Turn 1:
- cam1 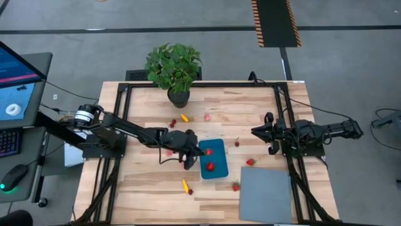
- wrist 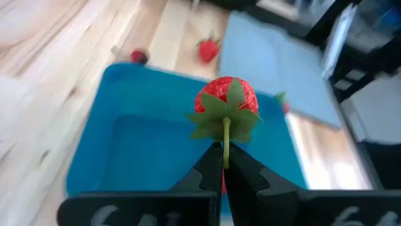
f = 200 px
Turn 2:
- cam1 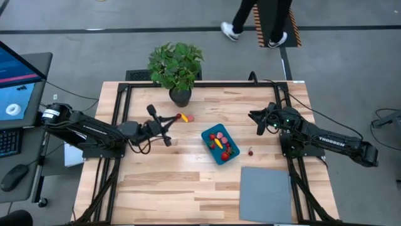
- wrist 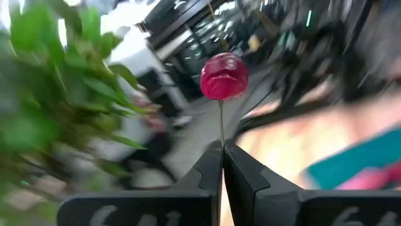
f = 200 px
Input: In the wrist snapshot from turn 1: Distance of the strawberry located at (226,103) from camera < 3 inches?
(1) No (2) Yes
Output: 1
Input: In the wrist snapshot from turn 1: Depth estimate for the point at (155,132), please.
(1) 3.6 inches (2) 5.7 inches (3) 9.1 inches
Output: 3
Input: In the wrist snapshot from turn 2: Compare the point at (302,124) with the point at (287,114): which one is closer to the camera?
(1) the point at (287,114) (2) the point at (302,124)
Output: 2
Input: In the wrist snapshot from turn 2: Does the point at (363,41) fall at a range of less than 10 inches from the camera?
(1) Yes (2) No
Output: 2
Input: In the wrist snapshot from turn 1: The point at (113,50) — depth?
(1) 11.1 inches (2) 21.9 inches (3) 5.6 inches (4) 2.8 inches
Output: 1
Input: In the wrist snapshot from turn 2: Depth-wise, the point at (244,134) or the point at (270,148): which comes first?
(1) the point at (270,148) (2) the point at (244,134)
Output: 1
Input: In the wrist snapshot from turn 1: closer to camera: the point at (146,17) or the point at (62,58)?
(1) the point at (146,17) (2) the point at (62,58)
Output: 2
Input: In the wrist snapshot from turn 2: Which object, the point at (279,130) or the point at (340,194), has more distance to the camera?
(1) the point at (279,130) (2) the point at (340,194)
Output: 1
